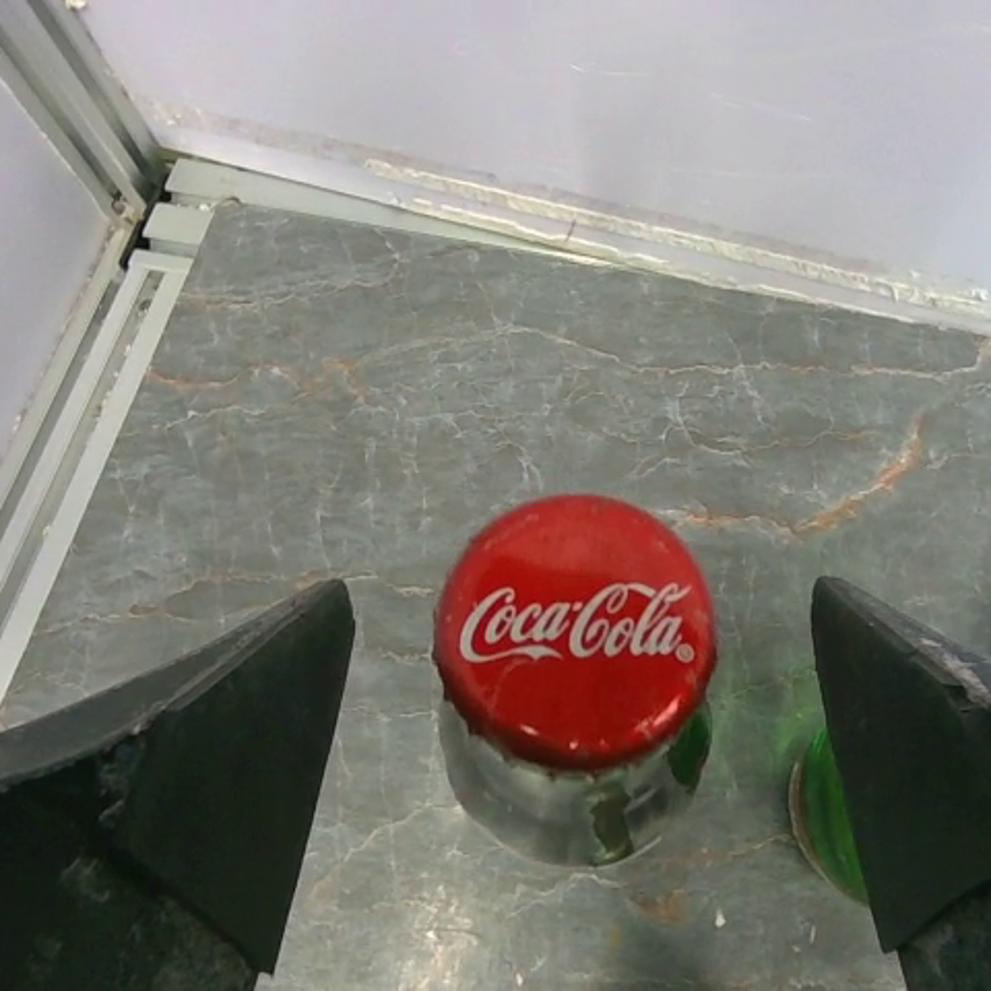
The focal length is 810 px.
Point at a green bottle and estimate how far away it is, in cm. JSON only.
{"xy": [818, 814], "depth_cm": 24.2}
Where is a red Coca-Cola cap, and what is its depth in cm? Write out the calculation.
Location: (574, 624)
Edges: (436, 632), (713, 632)
Span in pixels = 713 − 436 = 277 px
Physical span ≈ 2.6 cm
Depth = focal length × physical span / span in pixels = 810 × 2.6 / 277 = 7.6 cm
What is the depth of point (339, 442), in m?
0.345
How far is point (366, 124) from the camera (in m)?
0.367
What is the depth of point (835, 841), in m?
0.235
